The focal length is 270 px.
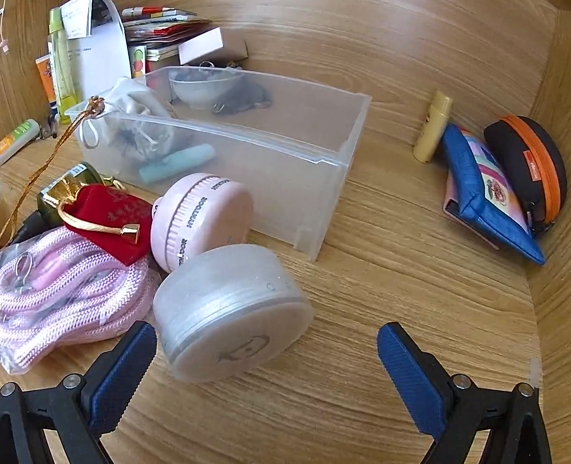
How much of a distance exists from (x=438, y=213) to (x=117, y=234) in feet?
0.908

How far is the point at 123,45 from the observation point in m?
0.237

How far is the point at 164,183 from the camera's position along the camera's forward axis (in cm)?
19.1

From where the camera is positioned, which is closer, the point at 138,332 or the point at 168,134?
the point at 138,332

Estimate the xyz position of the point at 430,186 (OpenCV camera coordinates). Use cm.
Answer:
(17.2, -5.6, 28.0)

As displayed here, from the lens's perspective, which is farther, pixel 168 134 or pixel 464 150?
pixel 464 150

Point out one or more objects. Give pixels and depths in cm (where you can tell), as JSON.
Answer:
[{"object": "white round case", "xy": [231, 313], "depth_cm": 7.8}, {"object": "blue pouch", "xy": [485, 189], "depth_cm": 18.7}, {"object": "orange-trimmed black case", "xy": [528, 163]}, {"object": "white drawstring bag", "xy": [132, 111]}, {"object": "pink round fan", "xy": [201, 219], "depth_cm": 11.3}, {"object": "bagged pink rope", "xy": [54, 292]}]

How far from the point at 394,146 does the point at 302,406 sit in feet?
1.106

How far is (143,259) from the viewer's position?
0.127 meters

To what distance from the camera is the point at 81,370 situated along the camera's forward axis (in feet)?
0.327

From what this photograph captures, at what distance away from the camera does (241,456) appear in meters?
0.089

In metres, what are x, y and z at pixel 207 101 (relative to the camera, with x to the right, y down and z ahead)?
(-0.093, -0.165, 0.294)

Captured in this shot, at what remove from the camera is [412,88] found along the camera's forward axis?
298 mm

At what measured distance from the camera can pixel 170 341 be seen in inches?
3.13

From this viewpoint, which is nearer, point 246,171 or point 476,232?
point 246,171

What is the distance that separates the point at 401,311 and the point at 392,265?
3.9 centimetres

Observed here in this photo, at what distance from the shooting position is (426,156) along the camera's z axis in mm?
309

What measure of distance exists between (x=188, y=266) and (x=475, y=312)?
0.679 ft
